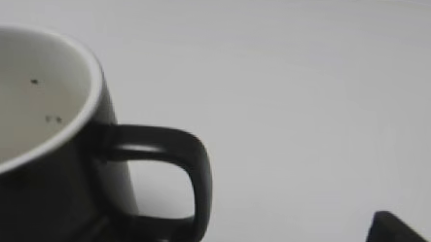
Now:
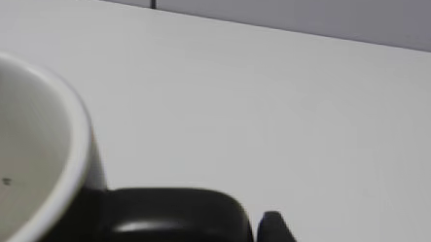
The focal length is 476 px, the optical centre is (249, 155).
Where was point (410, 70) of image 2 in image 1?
[333, 6]
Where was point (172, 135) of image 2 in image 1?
[150, 67]
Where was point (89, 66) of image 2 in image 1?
[77, 21]
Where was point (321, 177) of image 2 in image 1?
[263, 87]
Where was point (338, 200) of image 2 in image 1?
[275, 101]
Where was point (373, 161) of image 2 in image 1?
[301, 74]
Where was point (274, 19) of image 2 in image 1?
out of view
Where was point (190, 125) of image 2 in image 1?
[163, 59]
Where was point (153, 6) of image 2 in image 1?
out of view
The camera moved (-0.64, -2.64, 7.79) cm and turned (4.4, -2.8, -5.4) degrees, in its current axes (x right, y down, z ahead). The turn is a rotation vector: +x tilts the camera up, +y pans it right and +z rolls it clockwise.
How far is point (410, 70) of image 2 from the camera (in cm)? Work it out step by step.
Match in image 1: (333, 6)
Lens distortion: small
Corrected for the turn = (333, 6) rotated by (-4.4, 2.8, 5.4) degrees = (367, 53)
Parallax in x = 367 - 410 = -43 px
Pixels from centre = 367 - 249 = 118 px
Depth = (focal length * move right - pixels from centre * move ahead) / parallax = (476 * (-0.64) - 118 * 7.79) / (-43) = (-304.64 - 919.22) / (-43) = -1223.86 / (-43) = 28.5 cm
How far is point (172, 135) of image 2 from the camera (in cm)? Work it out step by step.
Match in image 1: (150, 67)
Lens distortion: small
Corrected for the turn = (150, 67) rotated by (-4.4, 2.8, 5.4) degrees = (182, 97)
Parallax in y = 97 - 135 = -38 px
Pixels from centre = 97 - 155 = -58 px
Depth = (focal length * move down - pixels from centre * move ahead) / parallax = (476 * (-2.64) - (-58) * 7.79) / (-38) = (-1256.64 - (-451.82)) / (-38) = -804.82 / (-38) = 21.2 cm
